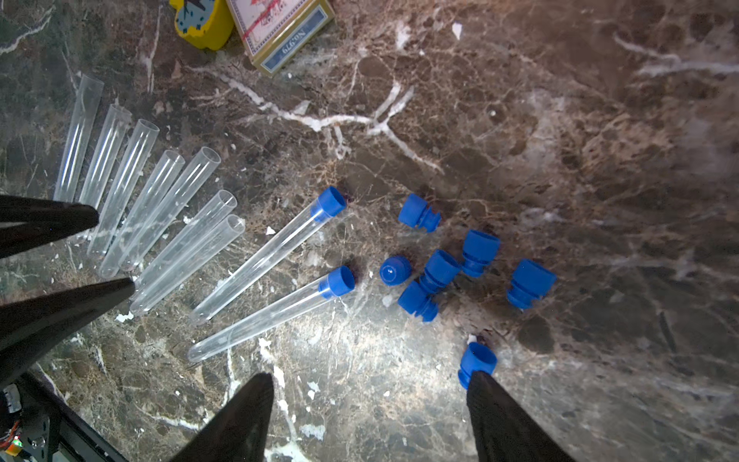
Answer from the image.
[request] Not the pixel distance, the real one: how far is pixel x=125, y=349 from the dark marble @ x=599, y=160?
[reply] 407 mm
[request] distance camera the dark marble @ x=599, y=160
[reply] 119 mm
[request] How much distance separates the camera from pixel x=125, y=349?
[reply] 263 mm
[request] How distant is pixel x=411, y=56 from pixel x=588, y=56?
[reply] 85 mm
